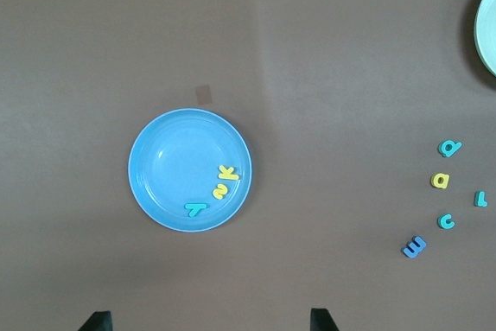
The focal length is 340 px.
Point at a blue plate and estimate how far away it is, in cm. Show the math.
Position in the image: (186, 185)
Edges: (129, 170), (251, 170)
Span in pixels = 251 - 129 = 122 px
Real span ≈ 19.6 cm
Distance = focal length × real span / span in pixels = 340 × 19.6 / 122 = 54.6 cm
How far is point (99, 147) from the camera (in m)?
0.55
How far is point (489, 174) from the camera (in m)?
0.56
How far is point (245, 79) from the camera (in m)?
0.54
